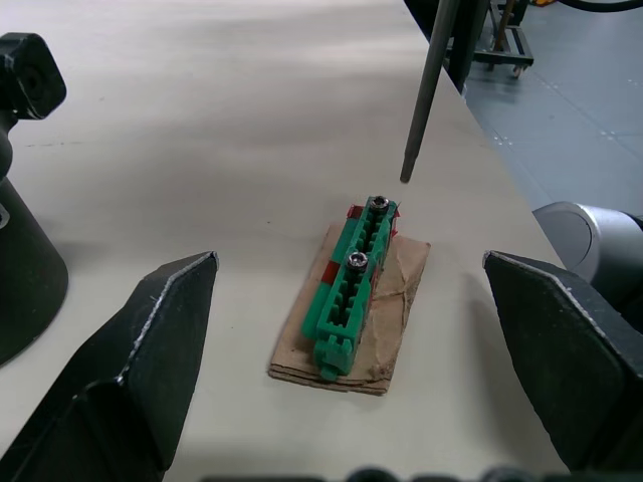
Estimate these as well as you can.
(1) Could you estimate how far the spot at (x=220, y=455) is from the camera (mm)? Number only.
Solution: 80
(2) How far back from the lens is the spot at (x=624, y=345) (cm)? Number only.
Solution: 6.1
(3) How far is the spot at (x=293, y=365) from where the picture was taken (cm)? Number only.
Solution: 9.1
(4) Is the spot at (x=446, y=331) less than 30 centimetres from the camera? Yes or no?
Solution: yes
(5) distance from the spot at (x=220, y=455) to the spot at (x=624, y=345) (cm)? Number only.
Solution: 7.6
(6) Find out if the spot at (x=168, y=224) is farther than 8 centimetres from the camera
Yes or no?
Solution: yes
